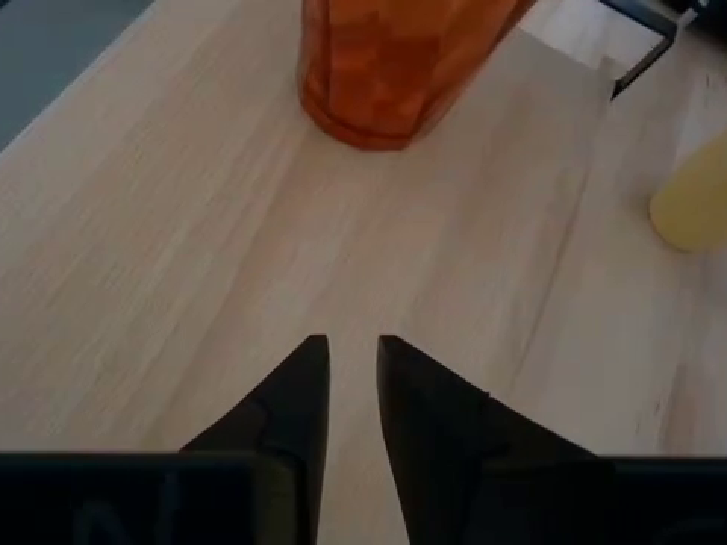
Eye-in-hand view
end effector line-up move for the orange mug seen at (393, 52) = Right: 1.3 cm, up: 6.9 cm
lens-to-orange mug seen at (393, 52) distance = 14.9 cm
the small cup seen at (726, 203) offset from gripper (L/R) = Right: 27.7 cm
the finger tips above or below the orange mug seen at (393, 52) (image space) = Below
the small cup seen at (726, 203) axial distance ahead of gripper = 24.3 cm
